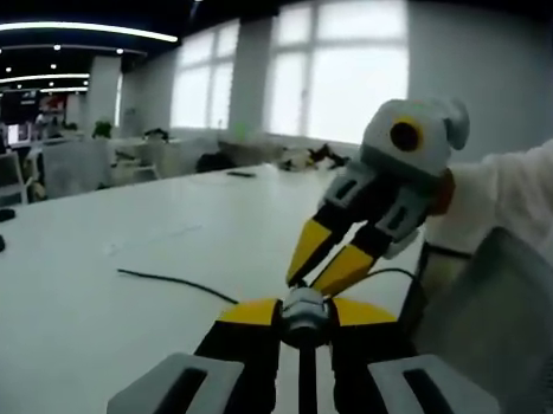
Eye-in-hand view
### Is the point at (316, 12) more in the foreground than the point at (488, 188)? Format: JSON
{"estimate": false}

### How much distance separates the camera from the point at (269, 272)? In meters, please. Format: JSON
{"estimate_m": 0.5}

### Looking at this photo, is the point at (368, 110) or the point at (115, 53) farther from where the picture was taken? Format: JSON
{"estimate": "point at (115, 53)"}

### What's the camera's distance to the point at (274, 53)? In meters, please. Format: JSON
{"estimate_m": 2.7}

